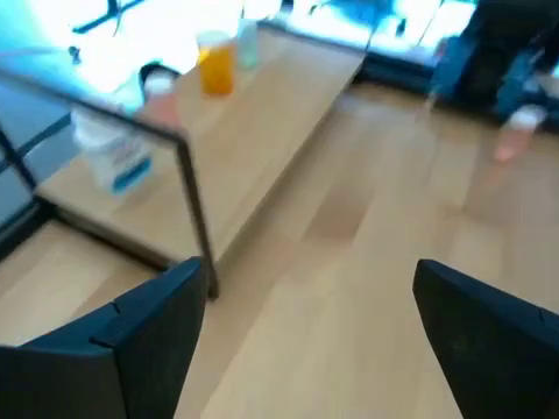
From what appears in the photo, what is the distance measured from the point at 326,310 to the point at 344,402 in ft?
0.248

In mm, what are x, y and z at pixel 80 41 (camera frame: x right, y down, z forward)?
(-1196, -1013, 2252)

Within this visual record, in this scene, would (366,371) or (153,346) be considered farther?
(366,371)

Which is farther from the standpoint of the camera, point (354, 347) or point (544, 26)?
point (544, 26)

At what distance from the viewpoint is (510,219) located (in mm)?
405

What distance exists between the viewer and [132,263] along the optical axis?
1.169ft

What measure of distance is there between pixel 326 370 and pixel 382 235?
0.151 meters

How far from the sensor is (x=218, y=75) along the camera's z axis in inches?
17.38

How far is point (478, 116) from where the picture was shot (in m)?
0.521

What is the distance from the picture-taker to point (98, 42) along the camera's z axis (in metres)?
2.248

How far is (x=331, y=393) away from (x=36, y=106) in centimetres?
211.8

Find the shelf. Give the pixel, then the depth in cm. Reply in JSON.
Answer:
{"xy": [275, 128], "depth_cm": 42.3}

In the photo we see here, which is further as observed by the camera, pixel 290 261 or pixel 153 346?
pixel 290 261

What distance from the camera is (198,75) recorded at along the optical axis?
0.493 meters

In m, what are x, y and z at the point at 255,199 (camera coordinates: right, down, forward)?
(-0.022, -0.009, 0.354)

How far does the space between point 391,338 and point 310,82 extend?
0.325 meters

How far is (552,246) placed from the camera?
38.2 cm

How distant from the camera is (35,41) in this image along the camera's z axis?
7.334ft
